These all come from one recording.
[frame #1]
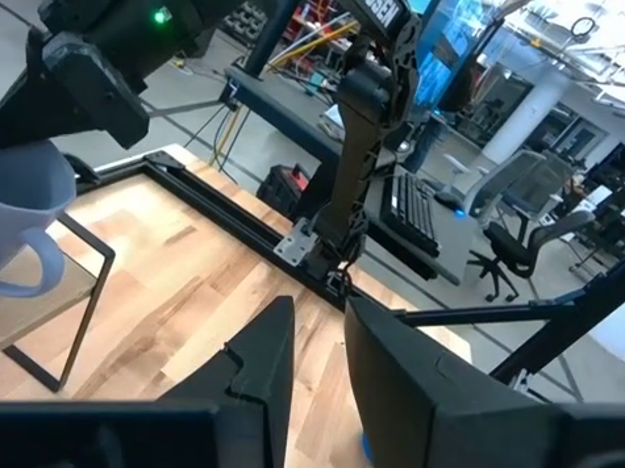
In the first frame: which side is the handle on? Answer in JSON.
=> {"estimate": "left"}
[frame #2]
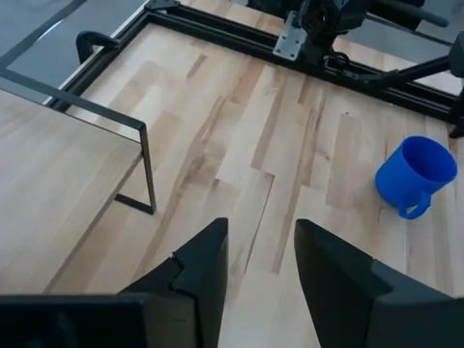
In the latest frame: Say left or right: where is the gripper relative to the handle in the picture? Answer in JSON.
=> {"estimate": "left"}
